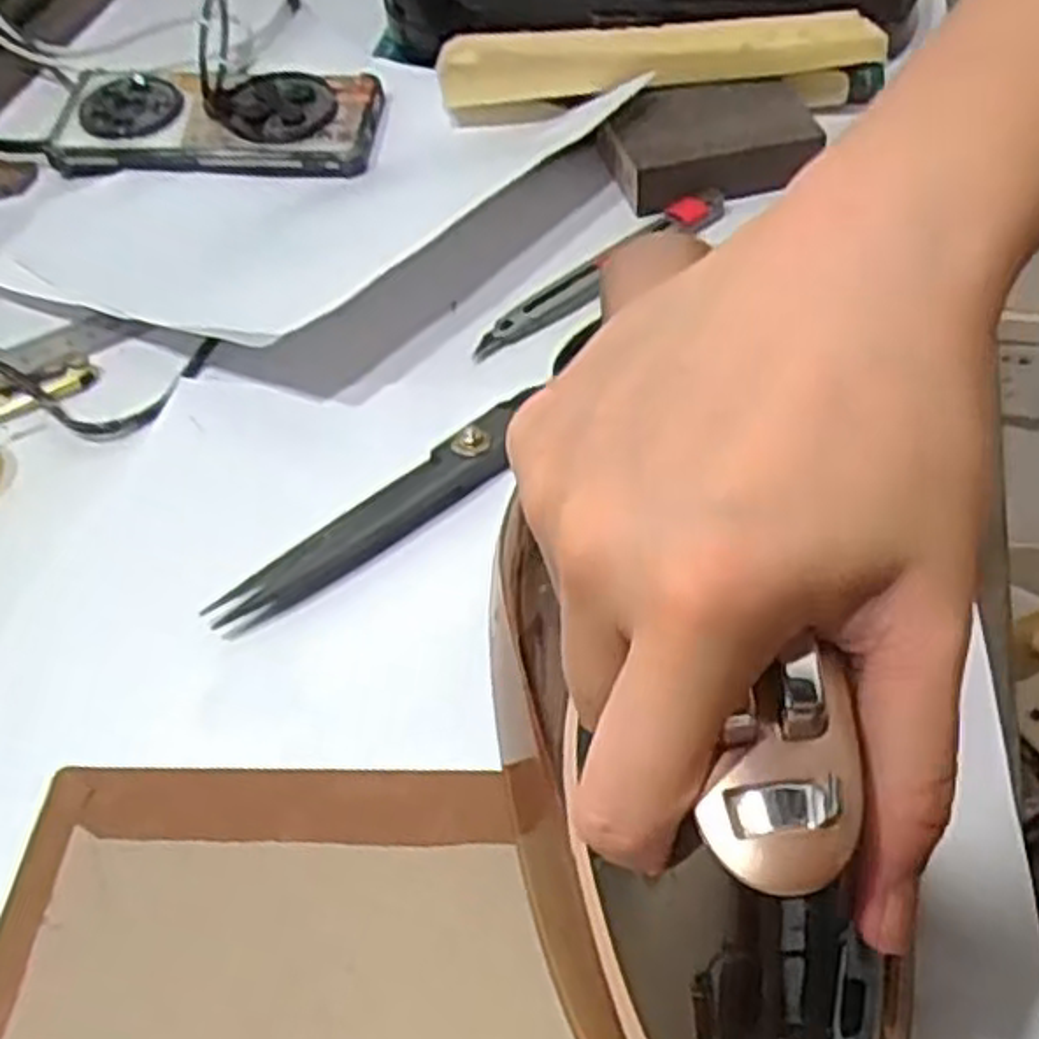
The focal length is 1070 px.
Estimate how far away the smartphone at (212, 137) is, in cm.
58.6
